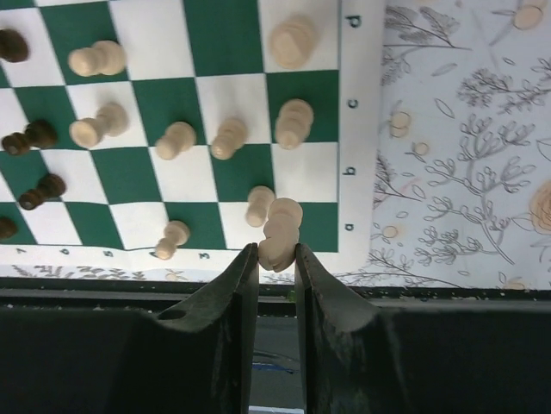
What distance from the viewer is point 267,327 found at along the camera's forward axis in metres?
0.264

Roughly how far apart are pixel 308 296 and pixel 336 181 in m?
0.110

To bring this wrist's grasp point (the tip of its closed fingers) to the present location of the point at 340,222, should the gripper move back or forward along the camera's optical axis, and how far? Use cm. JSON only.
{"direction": "forward", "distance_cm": 5.9}

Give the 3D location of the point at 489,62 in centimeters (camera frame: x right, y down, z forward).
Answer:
(9.8, -6.9, 15.5)

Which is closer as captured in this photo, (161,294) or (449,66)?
(449,66)

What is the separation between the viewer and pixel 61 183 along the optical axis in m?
0.217

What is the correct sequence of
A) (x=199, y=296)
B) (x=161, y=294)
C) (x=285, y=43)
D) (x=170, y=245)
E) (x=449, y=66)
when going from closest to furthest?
1. (x=199, y=296)
2. (x=285, y=43)
3. (x=449, y=66)
4. (x=170, y=245)
5. (x=161, y=294)

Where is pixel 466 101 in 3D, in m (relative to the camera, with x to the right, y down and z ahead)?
(0.092, -0.054, 0.165)

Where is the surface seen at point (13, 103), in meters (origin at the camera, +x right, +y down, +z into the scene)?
(-0.155, -0.063, 0.195)

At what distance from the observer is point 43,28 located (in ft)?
0.560

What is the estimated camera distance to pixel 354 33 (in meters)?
0.155

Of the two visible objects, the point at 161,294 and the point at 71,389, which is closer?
the point at 71,389

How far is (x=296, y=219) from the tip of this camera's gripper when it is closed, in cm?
2.1

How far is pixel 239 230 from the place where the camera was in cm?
22.0

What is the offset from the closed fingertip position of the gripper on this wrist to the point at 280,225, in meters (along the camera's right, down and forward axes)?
(0.002, -0.013, 0.000)

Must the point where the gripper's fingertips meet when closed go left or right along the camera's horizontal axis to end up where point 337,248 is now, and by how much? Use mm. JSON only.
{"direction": "right", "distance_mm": 40}

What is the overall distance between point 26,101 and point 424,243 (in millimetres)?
252

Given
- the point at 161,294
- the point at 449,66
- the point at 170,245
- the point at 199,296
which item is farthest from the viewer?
the point at 161,294

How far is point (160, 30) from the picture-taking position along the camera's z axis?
0.165 metres

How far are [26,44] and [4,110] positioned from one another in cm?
4.6

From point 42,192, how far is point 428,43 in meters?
0.232

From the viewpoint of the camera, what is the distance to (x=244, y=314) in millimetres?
105

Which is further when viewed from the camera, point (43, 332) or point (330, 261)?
point (330, 261)

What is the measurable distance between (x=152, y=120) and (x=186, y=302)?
136mm

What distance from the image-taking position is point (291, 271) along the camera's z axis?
0.762ft

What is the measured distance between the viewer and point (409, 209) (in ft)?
0.651
